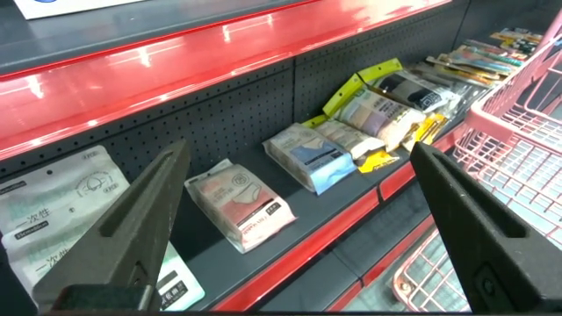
Q: Tell me how wide the shelved toothpaste at (314, 161) is. (in millimetres)
A: 120 millimeters
